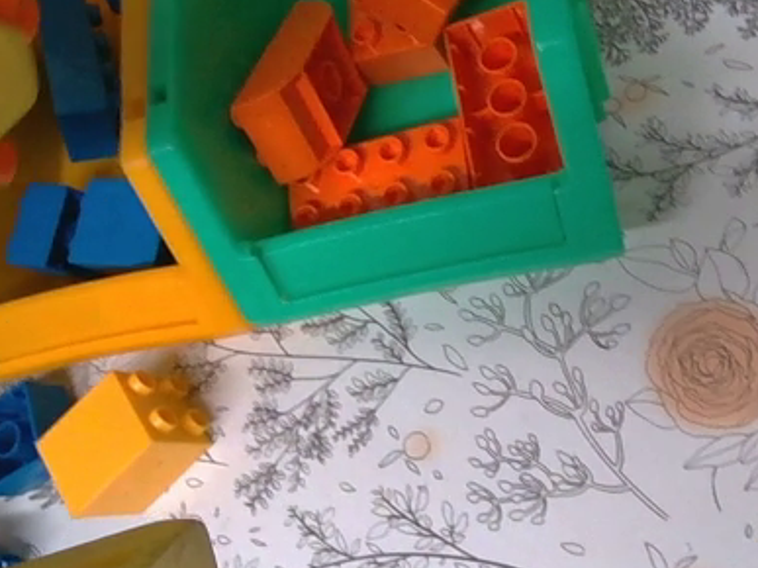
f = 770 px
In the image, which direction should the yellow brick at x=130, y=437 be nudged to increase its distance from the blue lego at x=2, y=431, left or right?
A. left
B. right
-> B.
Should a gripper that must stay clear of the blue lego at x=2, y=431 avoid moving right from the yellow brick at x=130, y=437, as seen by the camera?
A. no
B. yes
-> A.
